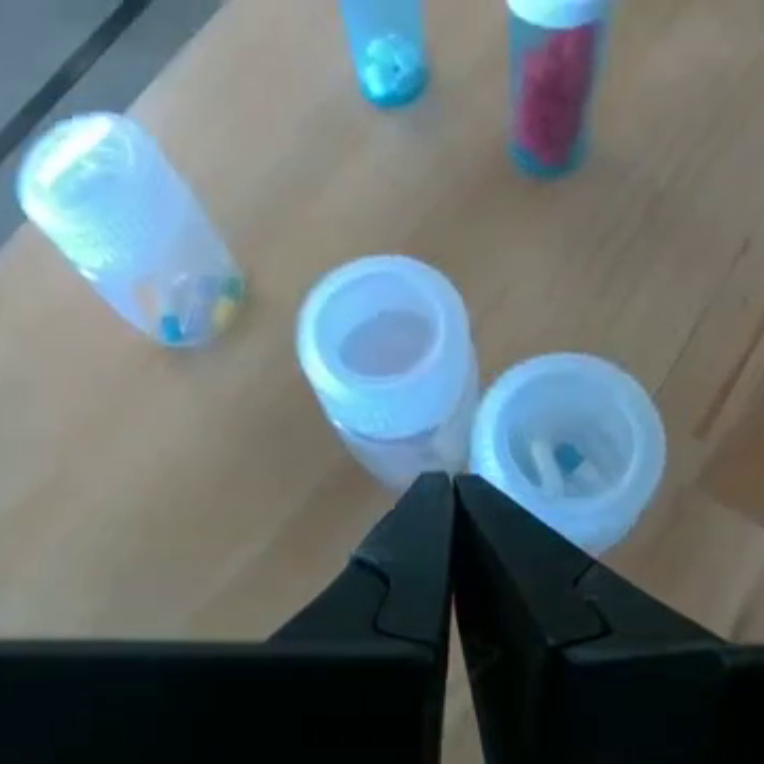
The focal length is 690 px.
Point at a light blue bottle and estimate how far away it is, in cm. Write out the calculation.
Location: (397, 45)
Edges: (352, 55), (424, 48)
Size in pixels = sqrt((424 - 352)^2 + (55 - 48)^2) = 72 px
Real size ≈ 2.2 cm
Depth = focal length * real size / size in pixels = 690 * 2.2 / 72 = 21.1 cm
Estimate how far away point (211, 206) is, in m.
0.213
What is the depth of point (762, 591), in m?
0.285
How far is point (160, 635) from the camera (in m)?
0.168
